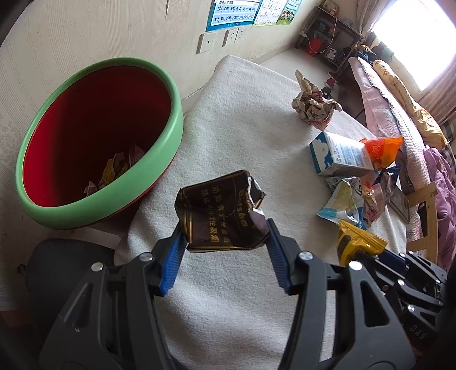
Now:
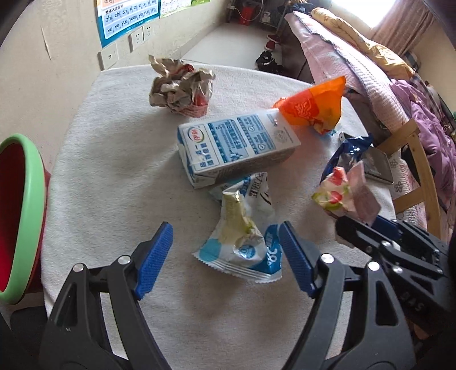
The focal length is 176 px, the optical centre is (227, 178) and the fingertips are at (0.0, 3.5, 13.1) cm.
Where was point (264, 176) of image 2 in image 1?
[358, 179]
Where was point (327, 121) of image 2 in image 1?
[384, 162]
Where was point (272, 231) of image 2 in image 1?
[359, 211]
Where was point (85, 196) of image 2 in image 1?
[236, 147]
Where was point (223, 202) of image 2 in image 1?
[338, 186]
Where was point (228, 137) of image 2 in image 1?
[346, 150]
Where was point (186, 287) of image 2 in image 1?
[306, 237]
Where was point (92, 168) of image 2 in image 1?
[244, 129]
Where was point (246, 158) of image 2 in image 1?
[353, 165]
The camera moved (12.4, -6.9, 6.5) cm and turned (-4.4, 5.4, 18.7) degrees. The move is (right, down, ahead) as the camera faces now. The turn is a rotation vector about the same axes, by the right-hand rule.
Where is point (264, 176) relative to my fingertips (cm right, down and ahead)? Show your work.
Same point in image 1: (358, 179)
Lens distortion: too large to triangulate
Depth by eye ≈ 14.6 cm
Right of the camera = (x - centre x) × depth / focal length = (264 - 227) × 14.6 / 176 = 3.1 cm
Down from the camera = (y - centre y) × depth / focal length = (176 - 178) × 14.6 / 176 = -0.2 cm
Offset = (right, down, depth) - fingertips = (3.1, -0.2, 14.6) - (0.0, 3.5, 13.1) = (3.1, -3.7, 1.5) cm
Would the fingertips close on that exact spot? no
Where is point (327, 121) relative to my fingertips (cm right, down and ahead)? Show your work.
Same point in image 1: (384, 162)
Lens distortion: too large to triangulate
Depth by eye ≈ 18.8 cm
Right of the camera ≈ 12.7 cm
Down from the camera ≈ -7.3 cm
Offset = (right, down, depth) - fingertips = (12.7, -7.3, 18.8) - (0.0, 3.5, 13.1) = (12.7, -10.8, 5.7) cm
Would the fingertips close on that exact spot? no
